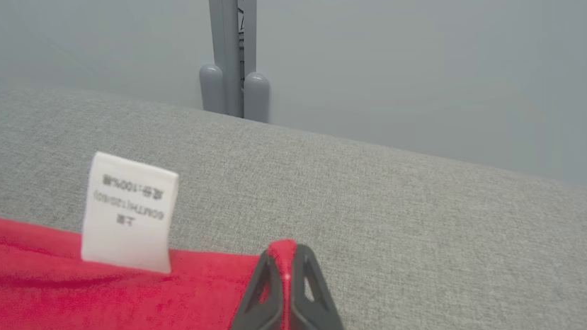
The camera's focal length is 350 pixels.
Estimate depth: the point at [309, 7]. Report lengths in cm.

48.0 cm

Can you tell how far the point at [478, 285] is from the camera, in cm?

15.9 cm

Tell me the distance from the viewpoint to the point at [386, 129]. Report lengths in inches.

22.2 in

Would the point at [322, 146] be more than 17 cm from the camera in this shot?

Yep

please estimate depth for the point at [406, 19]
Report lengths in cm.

46.4 cm

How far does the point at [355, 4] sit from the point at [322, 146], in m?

0.291 m

